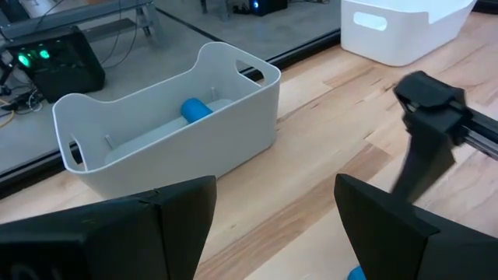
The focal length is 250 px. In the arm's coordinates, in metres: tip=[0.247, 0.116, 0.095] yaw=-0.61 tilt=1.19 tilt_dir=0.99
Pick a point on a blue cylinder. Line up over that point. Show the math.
Blue cylinder: pixel (194, 110)
Spot straight below the gripper: below the picture
Offset right in the picture ≈ -0.087 m
Offset up in the picture ≈ 0.193 m
Picture right, in the arm's axes = (cos(yaw), sin(yaw)) = (cos(-0.61), sin(-0.61)) = (0.820, -0.573)
Picture up, in the arm's axes = (-sin(yaw), cos(yaw)) = (0.573, 0.820)
Move = offset right · picture right + offset up · picture up = -0.087 · (0.820, -0.573) + 0.193 · (0.573, 0.820) = (0.039, 0.208) m
Target = tip + move = (0.247, 0.116) + (0.039, 0.208) = (0.286, 0.324) m
Length of the move = √(0.039² + 0.208²) = 0.212 m
Already lined up (within 0.02 m)? 0.212 ≥ 0.02, so no
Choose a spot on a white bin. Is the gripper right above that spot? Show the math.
White bin: pixel (394, 30)
Spot straight below the gripper: below the picture
Offset right in the picture ≈ 0.189 m
Offset up in the picture ≈ 0.300 m
Picture right, in the arm's axes = (cos(yaw), sin(yaw)) = (cos(-0.61), sin(-0.61)) = (0.820, -0.573)
Picture up, in the arm's axes = (-sin(yaw), cos(yaw)) = (0.573, 0.820)
Move = offset right · picture right + offset up · picture up = 0.189 · (0.820, -0.573) + 0.300 · (0.573, 0.820) = (0.327, 0.138) m
Target = tip + move = (0.247, 0.116) + (0.327, 0.138) = (0.574, 0.254) m
Length of the move = √(0.327² + 0.138²) = 0.355 m
Lined up (within 0.02 m)? 0.355 ≥ 0.02, so no
